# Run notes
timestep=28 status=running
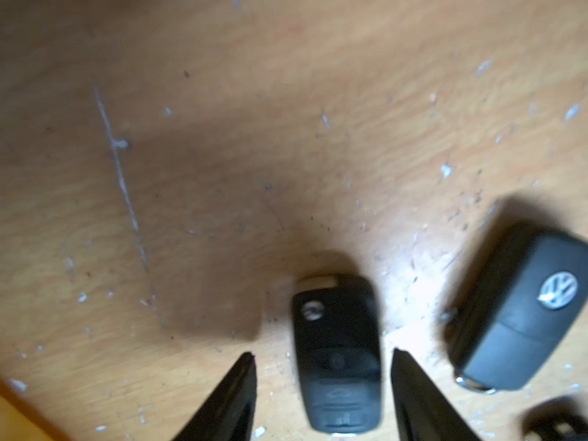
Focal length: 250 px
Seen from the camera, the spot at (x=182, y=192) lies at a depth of 92mm.
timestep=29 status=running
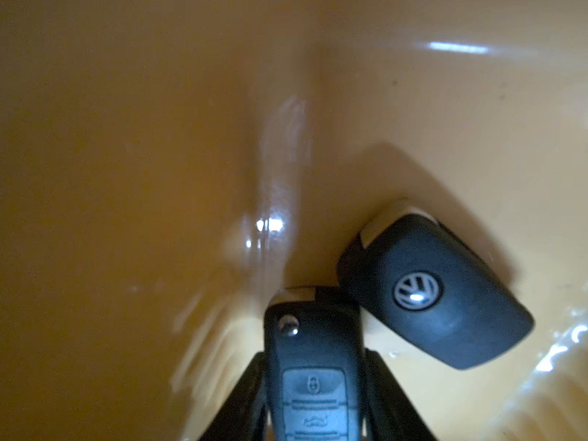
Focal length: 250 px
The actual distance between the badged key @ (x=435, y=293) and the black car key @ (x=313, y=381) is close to 46mm.
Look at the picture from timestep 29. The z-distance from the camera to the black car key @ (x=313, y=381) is 78mm.
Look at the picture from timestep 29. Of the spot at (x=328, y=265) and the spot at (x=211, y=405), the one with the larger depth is the spot at (x=328, y=265).
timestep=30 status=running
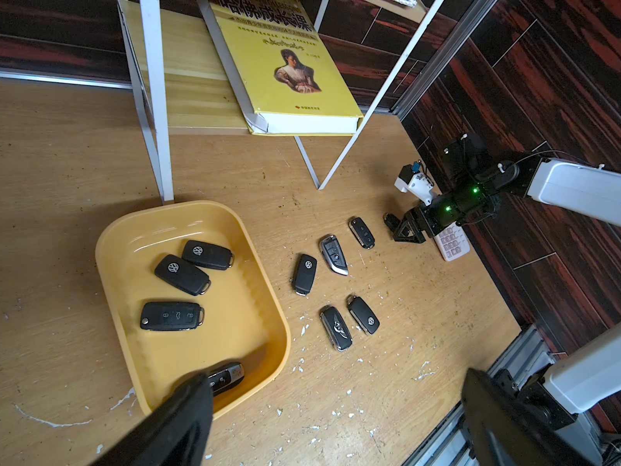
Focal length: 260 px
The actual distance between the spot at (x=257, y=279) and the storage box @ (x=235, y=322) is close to 69mm.
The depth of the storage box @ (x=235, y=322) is 391mm.
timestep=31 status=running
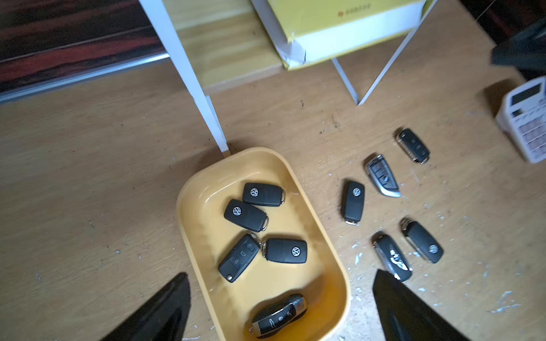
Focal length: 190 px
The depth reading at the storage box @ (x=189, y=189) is 268mm.
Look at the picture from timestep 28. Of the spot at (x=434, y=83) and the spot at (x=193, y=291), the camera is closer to the spot at (x=434, y=83).
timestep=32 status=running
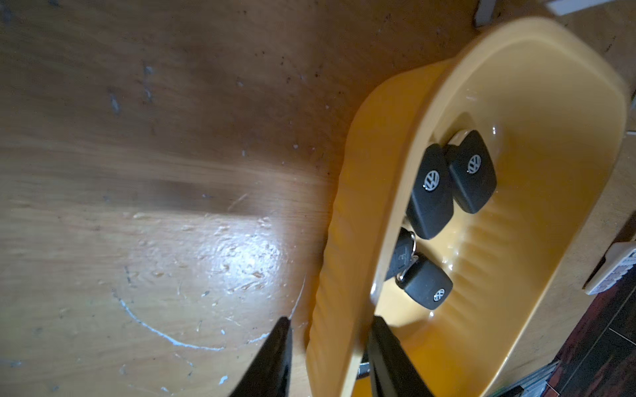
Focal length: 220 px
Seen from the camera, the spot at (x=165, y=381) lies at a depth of 137mm.
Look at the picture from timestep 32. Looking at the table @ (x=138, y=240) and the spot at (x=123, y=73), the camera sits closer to the spot at (x=123, y=73).
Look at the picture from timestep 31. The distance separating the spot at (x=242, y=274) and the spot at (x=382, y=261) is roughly 226mm.
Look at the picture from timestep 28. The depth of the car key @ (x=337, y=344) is 82mm.
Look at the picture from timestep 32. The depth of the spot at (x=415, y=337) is 230mm.
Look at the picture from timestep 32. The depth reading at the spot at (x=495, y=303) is 184mm.
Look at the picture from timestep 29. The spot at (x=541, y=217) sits 72mm from the camera.
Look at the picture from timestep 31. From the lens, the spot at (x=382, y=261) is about 316mm away.
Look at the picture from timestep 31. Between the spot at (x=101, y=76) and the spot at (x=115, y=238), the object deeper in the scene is the spot at (x=101, y=76).
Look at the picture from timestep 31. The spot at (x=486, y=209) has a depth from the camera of 357mm.
